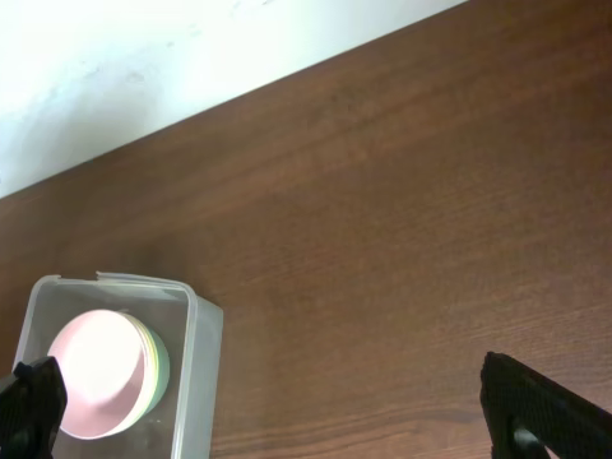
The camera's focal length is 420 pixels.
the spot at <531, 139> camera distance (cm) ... 43.8
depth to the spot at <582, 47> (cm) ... 45.5
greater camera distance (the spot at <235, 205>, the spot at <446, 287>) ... spot at <235, 205>
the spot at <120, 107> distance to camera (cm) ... 49.2
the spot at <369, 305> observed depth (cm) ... 42.1
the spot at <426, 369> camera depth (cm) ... 39.3
